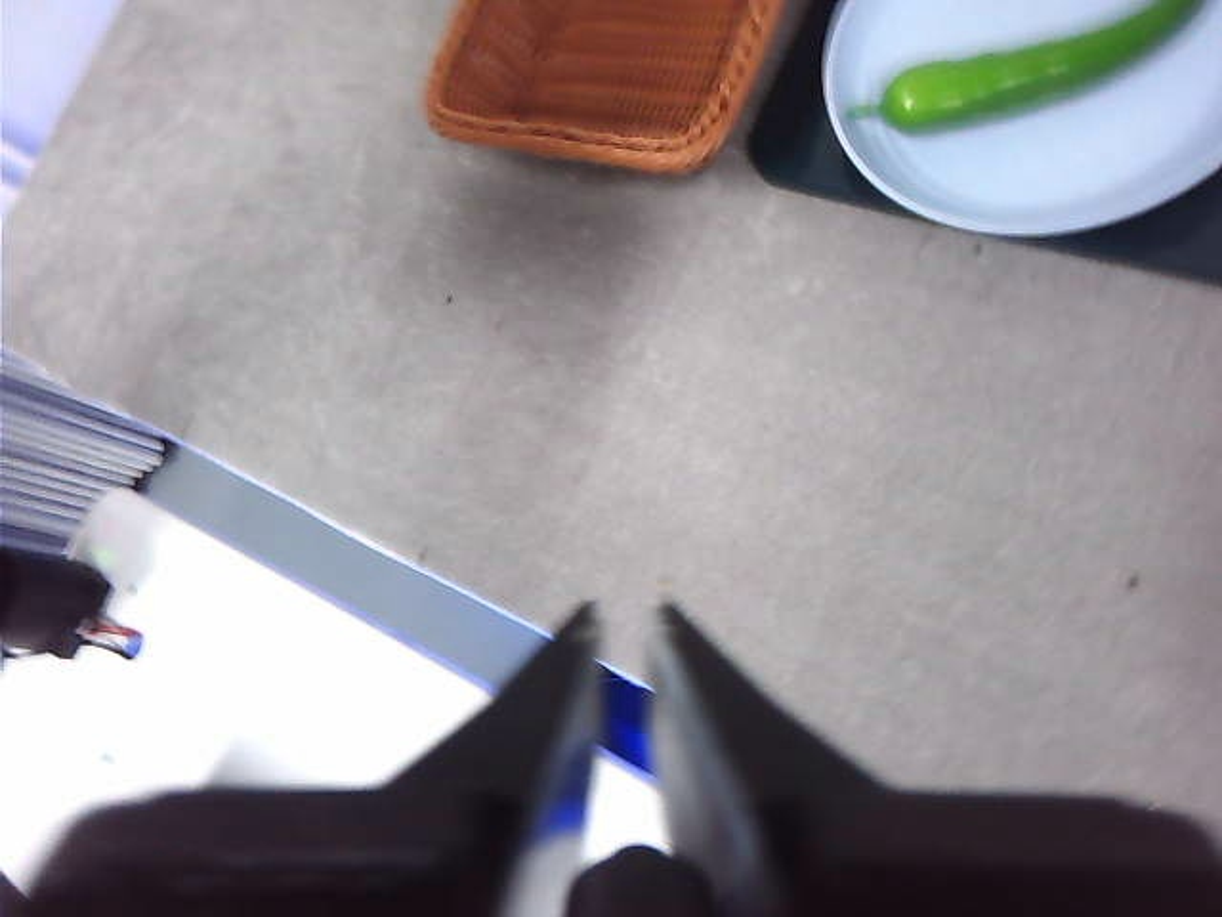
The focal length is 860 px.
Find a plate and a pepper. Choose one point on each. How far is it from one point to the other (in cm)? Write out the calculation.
Plate: pixel (1083, 161), depth ≈ 39.6 cm
Pepper: pixel (940, 94), depth ≈ 40.0 cm
Difference across the image ≈ 7.2 cm
Depth difference = 40.0 - 39.6 = 0.4 cm
Distance = sqrt(difference across the image^2 + depth difference^2) = sqrt(7.2^2 + 0.4^2) = 7.2 cm
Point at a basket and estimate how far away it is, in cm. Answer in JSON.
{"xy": [638, 85], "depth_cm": 49.6}
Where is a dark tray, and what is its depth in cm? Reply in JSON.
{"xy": [795, 148], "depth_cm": 45.7}
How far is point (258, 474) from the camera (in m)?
0.541
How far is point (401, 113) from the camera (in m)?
0.582
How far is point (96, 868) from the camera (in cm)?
5.3
